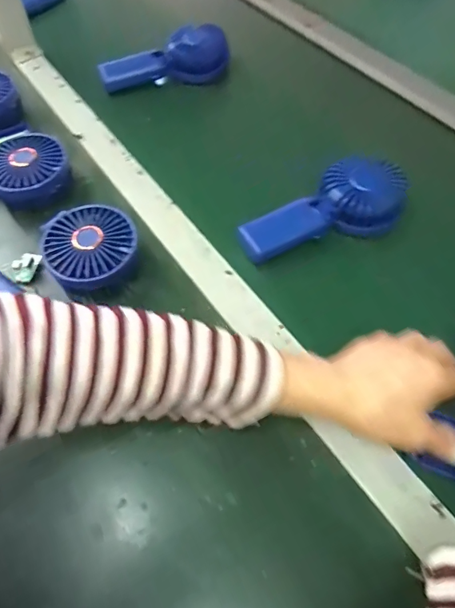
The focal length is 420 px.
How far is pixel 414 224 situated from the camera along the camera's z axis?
2.059 feet

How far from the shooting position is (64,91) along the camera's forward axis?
54.4 centimetres

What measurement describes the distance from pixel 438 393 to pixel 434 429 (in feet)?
0.08

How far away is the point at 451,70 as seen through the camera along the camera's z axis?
1.08 m

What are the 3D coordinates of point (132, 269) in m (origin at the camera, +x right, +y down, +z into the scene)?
(-0.095, -0.034, 0.405)

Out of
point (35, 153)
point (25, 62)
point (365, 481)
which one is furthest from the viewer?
point (25, 62)

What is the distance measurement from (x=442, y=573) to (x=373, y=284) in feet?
1.47

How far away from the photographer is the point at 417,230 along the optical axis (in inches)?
24.76

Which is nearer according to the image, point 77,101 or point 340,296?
point 77,101

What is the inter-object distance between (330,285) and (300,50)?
1.193 feet

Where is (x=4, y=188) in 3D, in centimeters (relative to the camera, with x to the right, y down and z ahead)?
(-22.8, -11.9, 40.0)

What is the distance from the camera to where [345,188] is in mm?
447

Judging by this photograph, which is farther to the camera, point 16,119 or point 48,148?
point 16,119

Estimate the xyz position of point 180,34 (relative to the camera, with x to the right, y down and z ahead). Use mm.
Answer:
(-66, -379, 563)

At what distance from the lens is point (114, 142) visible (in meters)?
0.50

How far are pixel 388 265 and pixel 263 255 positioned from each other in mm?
301

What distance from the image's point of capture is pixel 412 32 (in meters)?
1.03

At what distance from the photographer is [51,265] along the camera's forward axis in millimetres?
362

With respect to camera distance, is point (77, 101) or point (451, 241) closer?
point (77, 101)

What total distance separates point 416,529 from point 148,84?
57.8 cm

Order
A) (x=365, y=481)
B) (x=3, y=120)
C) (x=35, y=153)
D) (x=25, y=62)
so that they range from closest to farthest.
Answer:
1. (x=365, y=481)
2. (x=35, y=153)
3. (x=3, y=120)
4. (x=25, y=62)

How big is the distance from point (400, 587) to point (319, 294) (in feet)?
1.43

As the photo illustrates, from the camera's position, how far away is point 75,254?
0.37m
